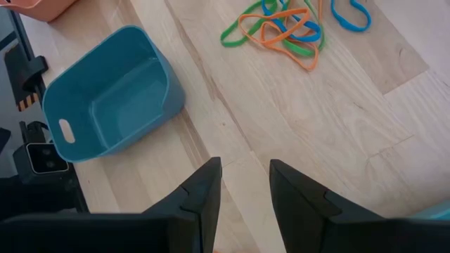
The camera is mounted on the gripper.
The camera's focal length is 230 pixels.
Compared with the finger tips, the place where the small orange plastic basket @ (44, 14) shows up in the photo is higher.
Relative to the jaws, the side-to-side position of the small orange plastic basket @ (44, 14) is 27.8 cm left.
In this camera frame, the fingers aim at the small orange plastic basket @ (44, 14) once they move up.
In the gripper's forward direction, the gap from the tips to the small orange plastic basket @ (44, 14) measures 27.4 cm.
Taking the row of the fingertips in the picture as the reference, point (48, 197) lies below it.
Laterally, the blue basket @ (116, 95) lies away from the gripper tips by 15.9 cm left.
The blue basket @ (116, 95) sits 30.6 cm from the camera.
